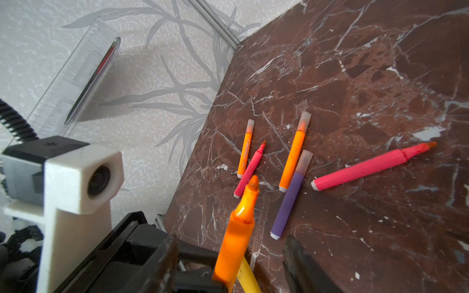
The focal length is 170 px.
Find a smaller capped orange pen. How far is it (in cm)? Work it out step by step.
Position in the image: (245, 149)
Edge pixels: (240, 178), (251, 119)
Size in the image = √((251 - 240)² + (178 - 119)²) = 60 px
Physical size ≈ 13.7 cm
Distance = focal length × physical size / size in the image = 170 × 13.7 / 60 = 38.8 cm
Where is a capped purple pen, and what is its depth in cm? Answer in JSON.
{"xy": [292, 195], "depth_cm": 24.7}
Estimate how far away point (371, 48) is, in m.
0.254
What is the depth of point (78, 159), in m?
0.091
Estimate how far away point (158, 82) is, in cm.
58.0
